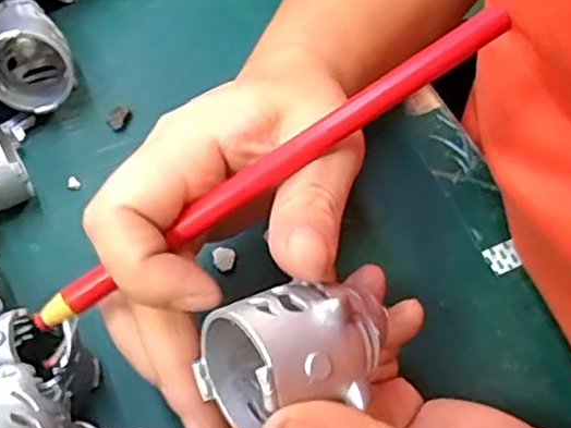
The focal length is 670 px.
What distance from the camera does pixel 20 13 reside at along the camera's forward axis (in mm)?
317

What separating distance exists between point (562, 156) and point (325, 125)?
0.099m

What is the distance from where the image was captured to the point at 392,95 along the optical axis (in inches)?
7.76

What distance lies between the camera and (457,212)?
12.10 inches

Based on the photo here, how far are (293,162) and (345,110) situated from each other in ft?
0.072

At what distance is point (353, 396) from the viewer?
175mm

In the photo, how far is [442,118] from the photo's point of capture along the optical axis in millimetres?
330

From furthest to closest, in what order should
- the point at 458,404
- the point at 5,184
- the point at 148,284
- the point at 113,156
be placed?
the point at 113,156, the point at 5,184, the point at 458,404, the point at 148,284

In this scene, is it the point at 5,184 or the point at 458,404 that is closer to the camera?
the point at 458,404

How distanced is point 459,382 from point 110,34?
0.808 feet

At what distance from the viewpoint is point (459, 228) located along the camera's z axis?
0.305m

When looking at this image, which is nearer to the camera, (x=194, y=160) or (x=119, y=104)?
(x=194, y=160)

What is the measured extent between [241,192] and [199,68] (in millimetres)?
168

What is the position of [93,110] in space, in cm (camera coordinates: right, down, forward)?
(-9.6, -5.2, 33.6)

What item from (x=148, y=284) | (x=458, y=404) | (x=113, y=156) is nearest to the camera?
(x=148, y=284)

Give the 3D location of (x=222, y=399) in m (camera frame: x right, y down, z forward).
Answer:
(-0.018, 0.053, 0.191)

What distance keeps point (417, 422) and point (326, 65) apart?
13.1cm

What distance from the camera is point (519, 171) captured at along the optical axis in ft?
0.860

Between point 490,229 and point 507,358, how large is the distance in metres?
0.059

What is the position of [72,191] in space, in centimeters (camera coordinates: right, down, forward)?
(-10.1, -1.1, 31.8)

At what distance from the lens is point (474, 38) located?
0.644ft

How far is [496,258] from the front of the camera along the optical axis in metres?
0.298
